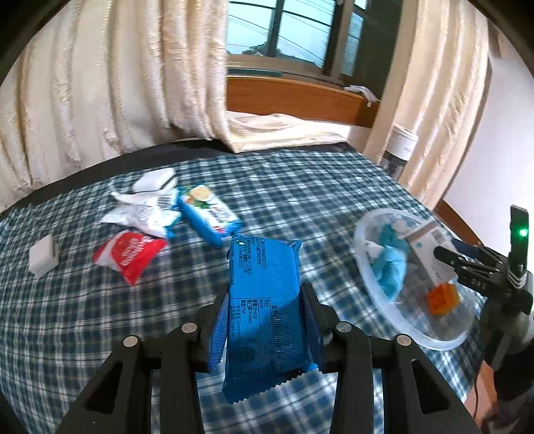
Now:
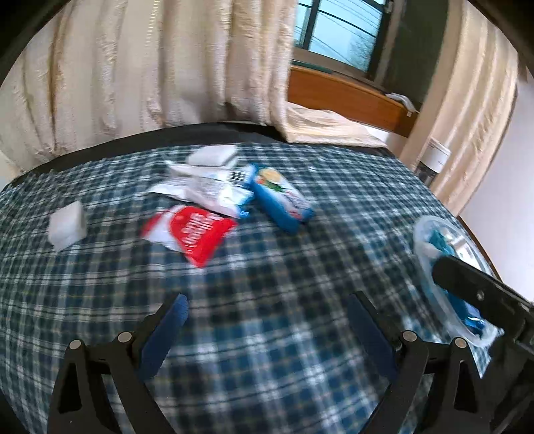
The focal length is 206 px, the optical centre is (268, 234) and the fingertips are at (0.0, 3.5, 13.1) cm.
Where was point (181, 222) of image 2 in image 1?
[121, 247]
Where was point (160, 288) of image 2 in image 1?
[108, 304]
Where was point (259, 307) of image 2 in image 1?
[182, 316]
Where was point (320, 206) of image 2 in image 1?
[253, 215]
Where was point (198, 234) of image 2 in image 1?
[132, 256]
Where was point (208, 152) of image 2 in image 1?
[150, 178]
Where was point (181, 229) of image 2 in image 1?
[121, 253]
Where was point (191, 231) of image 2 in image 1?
[128, 254]
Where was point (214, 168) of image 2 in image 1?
[152, 193]
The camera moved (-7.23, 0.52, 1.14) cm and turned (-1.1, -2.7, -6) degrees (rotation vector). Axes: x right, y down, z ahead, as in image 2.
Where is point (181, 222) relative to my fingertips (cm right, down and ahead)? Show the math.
In image 1: (121, 247)
Lens distortion: too large to triangulate
Depth by eye ≈ 18.1 cm
Right of the camera ≈ -8.2 cm
Down from the camera ≈ -1.1 cm
From the fingertips = (right, down, depth) - fingertips = (-8.2, -1.1, 18.1) - (0.0, 3.5, 13.1) = (-8.2, -4.6, 5.0) cm
Between the fingers? no
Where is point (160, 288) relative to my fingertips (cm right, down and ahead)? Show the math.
In image 1: (108, 304)
Lens distortion: too large to triangulate
Depth by eye ≈ 15.5 cm
Right of the camera ≈ -9.3 cm
Down from the camera ≈ 4.7 cm
From the fingertips = (right, down, depth) - fingertips = (-9.3, 4.7, 15.5) - (0.0, 3.5, 13.1) = (-9.3, 1.2, 2.4) cm
Between the fingers? no
